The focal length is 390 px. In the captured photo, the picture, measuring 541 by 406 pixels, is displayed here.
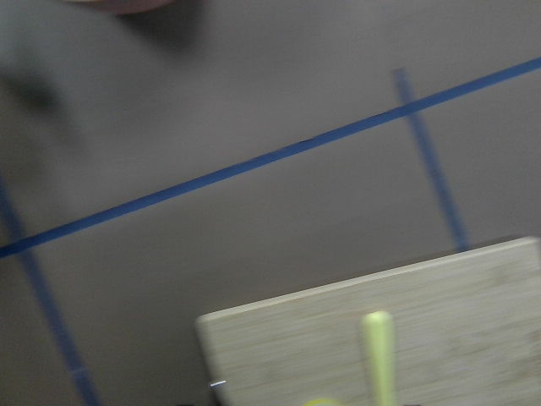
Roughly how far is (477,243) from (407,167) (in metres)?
0.102

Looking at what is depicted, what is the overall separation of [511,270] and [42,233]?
45.1 cm

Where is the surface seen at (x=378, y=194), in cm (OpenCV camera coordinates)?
(10.4, -1.0, 38.1)

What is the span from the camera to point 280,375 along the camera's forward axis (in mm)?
375

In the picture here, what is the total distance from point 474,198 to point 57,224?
406 mm

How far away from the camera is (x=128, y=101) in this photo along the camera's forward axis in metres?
0.376

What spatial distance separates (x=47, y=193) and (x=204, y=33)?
0.706ft

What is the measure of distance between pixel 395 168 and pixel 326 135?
0.073 m

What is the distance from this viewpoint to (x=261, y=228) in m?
0.383

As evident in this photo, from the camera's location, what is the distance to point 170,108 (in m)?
0.377

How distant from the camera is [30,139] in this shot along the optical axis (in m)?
0.378

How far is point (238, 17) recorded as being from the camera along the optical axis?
0.372 m

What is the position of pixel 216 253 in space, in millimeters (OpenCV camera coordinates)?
(-53, 47, 384)

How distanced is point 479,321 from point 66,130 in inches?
17.09

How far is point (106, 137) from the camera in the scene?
378 millimetres

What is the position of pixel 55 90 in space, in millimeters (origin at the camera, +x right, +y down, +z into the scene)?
(-206, -109, 375)

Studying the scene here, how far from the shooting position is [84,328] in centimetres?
38.7

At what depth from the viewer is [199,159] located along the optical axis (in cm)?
37.9
